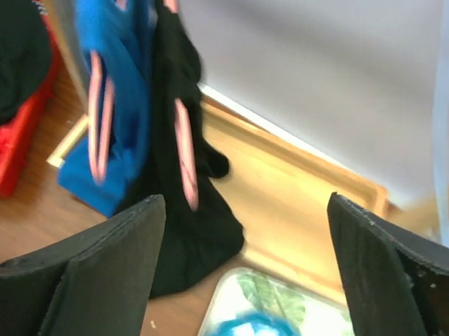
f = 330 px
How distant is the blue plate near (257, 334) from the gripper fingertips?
roughly 444 millimetres

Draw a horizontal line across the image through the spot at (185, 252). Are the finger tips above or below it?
above

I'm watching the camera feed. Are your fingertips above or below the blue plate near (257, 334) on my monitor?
above

